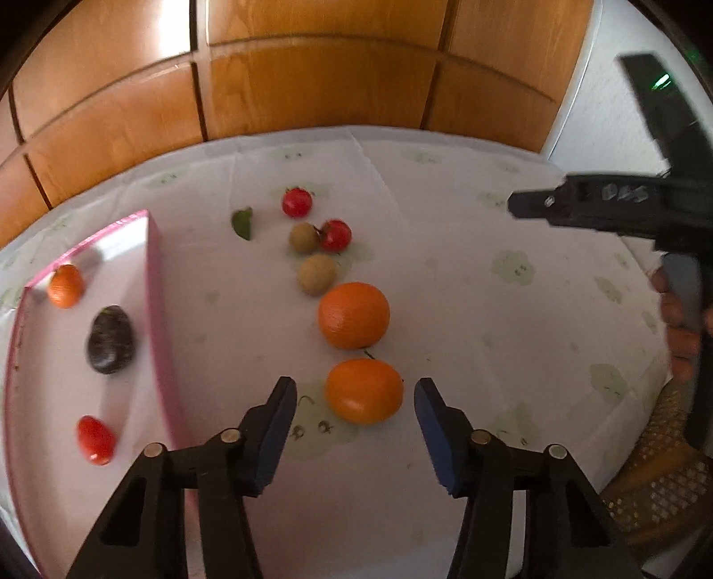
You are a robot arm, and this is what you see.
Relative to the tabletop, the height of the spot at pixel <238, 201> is 0 mm.
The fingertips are 29 mm off the tabletop.
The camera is 157 mm above the tabletop.
